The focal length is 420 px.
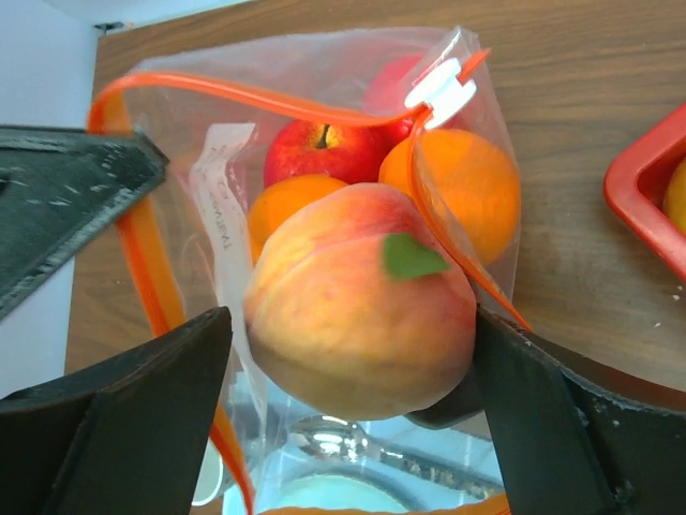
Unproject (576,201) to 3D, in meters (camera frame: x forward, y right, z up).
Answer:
(0.286, 0.153, 0.043)

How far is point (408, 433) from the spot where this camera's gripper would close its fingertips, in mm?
224

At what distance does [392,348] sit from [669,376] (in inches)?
9.37

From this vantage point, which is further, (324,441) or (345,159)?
(324,441)

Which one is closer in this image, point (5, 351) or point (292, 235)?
point (292, 235)

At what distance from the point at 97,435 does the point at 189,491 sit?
51mm

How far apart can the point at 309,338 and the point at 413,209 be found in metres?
0.054

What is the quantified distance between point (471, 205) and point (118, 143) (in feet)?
0.447

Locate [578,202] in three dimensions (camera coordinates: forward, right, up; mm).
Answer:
(285, 154, 42)

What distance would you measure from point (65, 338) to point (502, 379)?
0.645m

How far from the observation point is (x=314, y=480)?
1.208ft

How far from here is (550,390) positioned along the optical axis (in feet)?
0.289

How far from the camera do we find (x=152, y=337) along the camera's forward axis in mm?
490

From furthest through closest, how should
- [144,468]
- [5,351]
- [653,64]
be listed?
[5,351]
[653,64]
[144,468]

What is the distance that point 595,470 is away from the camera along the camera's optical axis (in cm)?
7.2

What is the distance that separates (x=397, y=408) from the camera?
0.411 feet

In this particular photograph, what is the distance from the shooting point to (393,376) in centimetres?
11.9

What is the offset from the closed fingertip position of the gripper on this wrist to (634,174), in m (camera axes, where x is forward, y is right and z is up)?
(0.056, 0.140, 0.062)

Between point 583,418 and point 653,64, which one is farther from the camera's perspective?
point 653,64

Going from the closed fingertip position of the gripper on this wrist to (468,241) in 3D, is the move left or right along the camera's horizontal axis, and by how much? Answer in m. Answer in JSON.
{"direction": "right", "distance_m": 0.052}

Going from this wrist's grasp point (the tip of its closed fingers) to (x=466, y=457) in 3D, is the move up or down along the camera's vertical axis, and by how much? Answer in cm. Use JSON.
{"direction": "down", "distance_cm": 12.6}

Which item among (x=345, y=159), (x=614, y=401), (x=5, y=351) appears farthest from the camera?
(x=5, y=351)

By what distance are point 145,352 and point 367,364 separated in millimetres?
57

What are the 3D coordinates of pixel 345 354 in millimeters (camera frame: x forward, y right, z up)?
(116, -2, -25)

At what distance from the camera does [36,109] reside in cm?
54.1

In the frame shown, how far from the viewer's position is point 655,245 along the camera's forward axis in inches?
7.89

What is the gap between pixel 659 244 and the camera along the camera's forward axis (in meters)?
0.199
